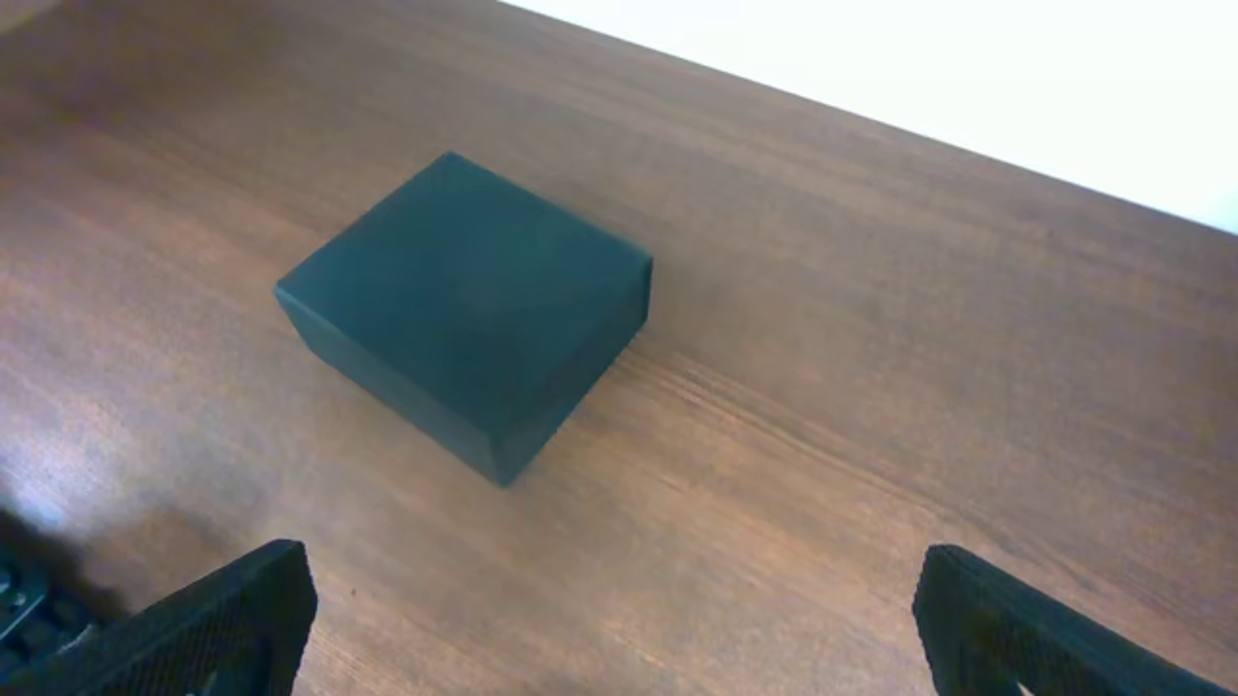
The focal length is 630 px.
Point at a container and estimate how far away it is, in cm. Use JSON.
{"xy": [465, 310], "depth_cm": 42.9}
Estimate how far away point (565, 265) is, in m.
0.453
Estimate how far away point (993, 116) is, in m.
0.634
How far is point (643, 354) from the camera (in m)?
0.512
